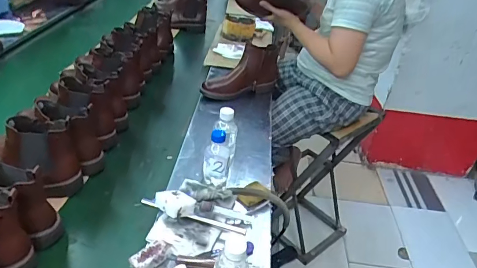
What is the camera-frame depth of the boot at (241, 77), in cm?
117.0
